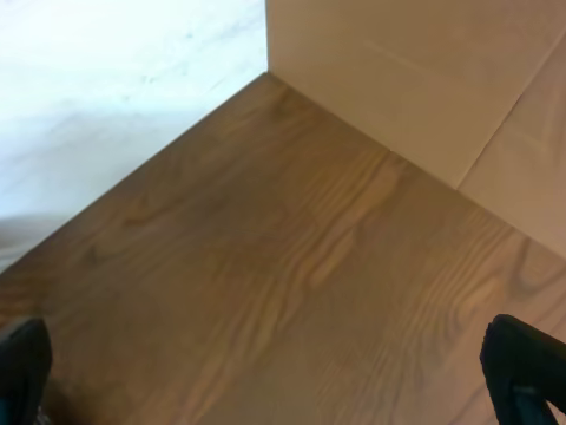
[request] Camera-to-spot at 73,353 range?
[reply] Approximately 493mm.
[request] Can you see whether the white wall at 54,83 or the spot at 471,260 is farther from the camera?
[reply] The spot at 471,260.
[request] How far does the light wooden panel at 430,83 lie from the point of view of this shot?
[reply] Approximately 508mm.
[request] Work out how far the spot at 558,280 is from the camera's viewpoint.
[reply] Approximately 539mm.
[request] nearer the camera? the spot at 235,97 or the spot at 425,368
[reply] The spot at 425,368.
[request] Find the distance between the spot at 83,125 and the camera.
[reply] Approximately 510mm.
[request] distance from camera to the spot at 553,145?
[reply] Approximately 455mm.
